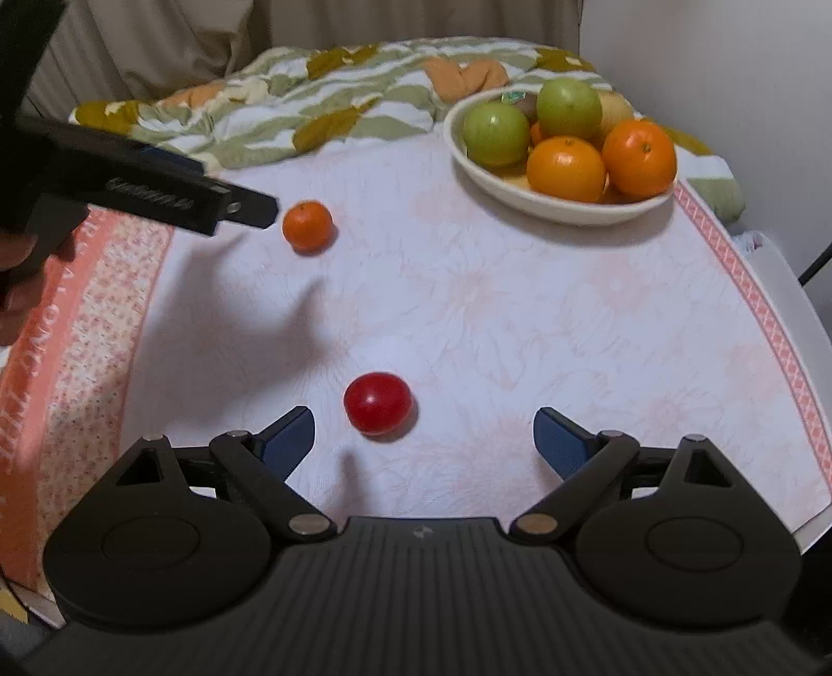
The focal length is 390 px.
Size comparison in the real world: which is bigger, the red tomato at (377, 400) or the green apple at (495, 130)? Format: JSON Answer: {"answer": "green apple"}
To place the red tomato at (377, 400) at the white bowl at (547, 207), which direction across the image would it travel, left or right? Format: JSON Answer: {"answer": "right"}
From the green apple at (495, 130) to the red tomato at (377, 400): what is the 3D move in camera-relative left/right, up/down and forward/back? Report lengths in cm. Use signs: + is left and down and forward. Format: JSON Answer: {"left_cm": 7.7, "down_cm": 18.2, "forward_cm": -8.7}
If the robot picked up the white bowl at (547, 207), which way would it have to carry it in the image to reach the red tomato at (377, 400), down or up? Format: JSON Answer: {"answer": "down"}
